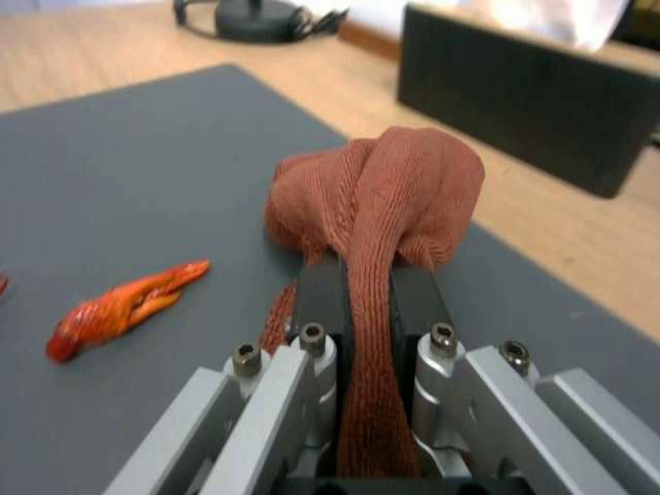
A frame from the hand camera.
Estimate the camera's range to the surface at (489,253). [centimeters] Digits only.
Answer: 22.3
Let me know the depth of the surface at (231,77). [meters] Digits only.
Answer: 0.382
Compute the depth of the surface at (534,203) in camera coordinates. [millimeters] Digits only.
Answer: 266
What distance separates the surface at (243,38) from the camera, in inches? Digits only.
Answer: 19.3
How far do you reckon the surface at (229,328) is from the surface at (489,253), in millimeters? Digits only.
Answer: 169
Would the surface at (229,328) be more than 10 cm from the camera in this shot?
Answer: Yes
